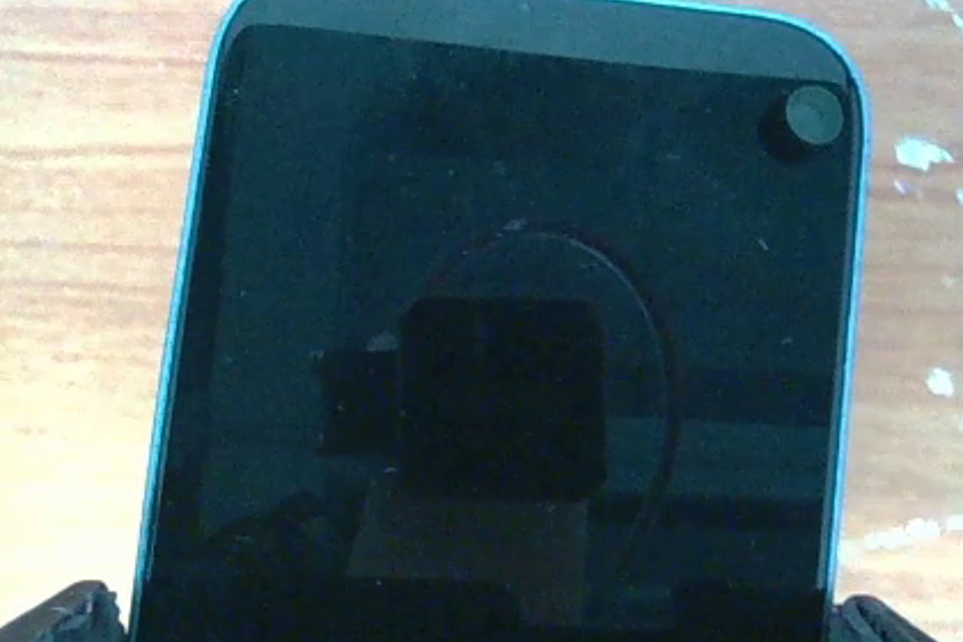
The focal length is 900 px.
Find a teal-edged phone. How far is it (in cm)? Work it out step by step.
Position in the image: (496, 420)
Opposite edges: (159, 412), (841, 475)
Apparent size = √((841 - 159)² + (475 - 412)²) = 685 px
Physical size ≈ 7.0 cm
Distance = focal length × physical size / apparent size = 900 × 7.0 / 685 = 9.2 cm
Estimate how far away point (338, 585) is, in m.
0.09
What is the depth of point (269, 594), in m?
0.09
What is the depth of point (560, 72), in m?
0.09
